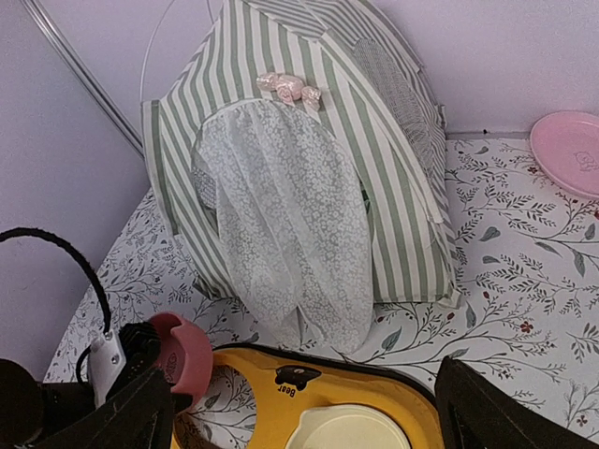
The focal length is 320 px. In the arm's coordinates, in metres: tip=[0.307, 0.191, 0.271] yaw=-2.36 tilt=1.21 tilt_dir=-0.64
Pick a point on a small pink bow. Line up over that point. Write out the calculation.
Small pink bow: pixel (290, 88)
Where the gripper would land: (395, 428)
Offset right in the image ≈ -0.004 m
Offset up in the image ≈ 0.210 m
Image right, in the arm's axes = (cos(yaw), sin(yaw)) = (cos(-2.36), sin(-2.36)) = (-0.710, -0.704)
Image up, in the arm's axes = (-sin(yaw), cos(yaw)) = (0.704, -0.710)
Move = offset right × image right + offset up × image up = -0.004 × (-0.710, -0.704) + 0.210 × (0.704, -0.710) = (0.151, -0.146) m
New position = tip + move = (0.307, 0.191) + (0.151, -0.146) = (0.458, 0.045) m
Length of the move = √(0.151² + (-0.146)²) = 0.210 m
Lined up to begin with (within 0.02 m)? 0.210 ≥ 0.02, so no
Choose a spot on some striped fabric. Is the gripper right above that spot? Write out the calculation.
Striped fabric: pixel (258, 36)
Where the gripper would land: (395, 428)
Offset right in the image ≈ -0.019 m
Offset up in the image ≈ 0.269 m
Image right, in the arm's axes = (cos(yaw), sin(yaw)) = (cos(-2.36), sin(-2.36)) = (-0.710, -0.704)
Image up, in the arm's axes = (-sin(yaw), cos(yaw)) = (0.704, -0.710)
Move = offset right × image right + offset up × image up = -0.019 × (-0.710, -0.704) + 0.269 × (0.704, -0.710) = (0.203, -0.178) m
New position = tip + move = (0.307, 0.191) + (0.203, -0.178) = (0.510, 0.013) m
Length of the move = √(0.203² + (-0.178)²) = 0.270 m
Lined up (within 0.02 m)? 0.270 ≥ 0.02, so no
